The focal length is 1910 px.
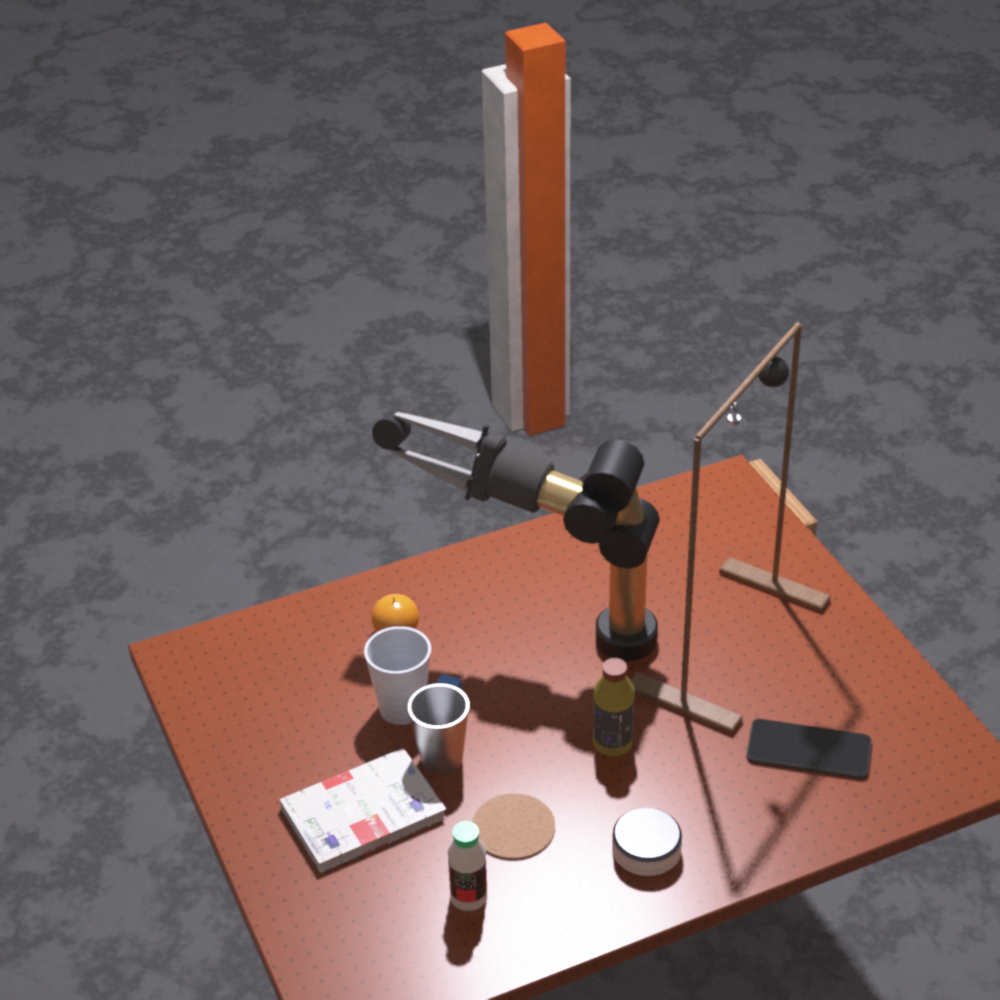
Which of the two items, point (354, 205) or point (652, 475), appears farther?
point (354, 205)

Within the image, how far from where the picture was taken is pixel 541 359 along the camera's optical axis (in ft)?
13.526

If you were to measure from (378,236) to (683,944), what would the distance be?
2312mm

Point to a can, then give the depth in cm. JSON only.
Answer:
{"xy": [646, 842], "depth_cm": 231.9}

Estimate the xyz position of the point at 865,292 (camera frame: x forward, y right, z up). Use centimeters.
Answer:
(465.4, 88.8, 50.4)

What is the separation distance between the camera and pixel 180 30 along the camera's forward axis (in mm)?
5836

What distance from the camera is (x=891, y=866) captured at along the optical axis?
3.293 m

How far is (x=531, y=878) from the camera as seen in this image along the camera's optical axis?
2.325 m

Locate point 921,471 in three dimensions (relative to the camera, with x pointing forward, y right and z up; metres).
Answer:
(4.119, 0.907, 0.061)

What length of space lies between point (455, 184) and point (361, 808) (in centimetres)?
296.4

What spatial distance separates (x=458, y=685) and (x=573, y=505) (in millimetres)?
310

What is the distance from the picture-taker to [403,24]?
583.3 centimetres

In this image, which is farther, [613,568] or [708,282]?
[708,282]

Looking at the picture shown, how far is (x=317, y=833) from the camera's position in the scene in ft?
7.755

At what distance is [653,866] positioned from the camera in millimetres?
2307

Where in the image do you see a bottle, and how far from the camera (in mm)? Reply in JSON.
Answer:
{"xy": [613, 710], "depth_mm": 2422}

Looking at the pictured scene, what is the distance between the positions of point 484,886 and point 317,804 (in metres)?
0.256

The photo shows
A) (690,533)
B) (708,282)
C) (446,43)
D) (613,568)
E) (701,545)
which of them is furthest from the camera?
(446,43)

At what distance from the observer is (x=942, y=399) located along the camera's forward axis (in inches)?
169.87
